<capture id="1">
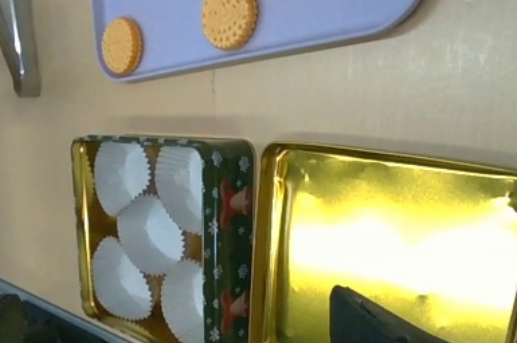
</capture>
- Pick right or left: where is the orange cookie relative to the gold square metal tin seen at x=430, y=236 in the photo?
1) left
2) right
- 1
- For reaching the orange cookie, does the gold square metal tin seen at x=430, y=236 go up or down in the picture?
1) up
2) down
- 1
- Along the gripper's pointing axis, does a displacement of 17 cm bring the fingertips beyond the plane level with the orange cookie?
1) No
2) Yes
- 1
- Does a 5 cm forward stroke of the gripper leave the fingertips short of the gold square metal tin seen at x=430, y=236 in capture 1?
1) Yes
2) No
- 1
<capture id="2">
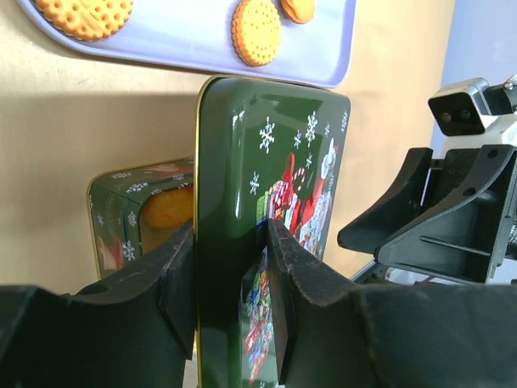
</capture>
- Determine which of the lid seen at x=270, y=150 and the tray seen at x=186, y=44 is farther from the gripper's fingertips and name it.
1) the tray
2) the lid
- 1
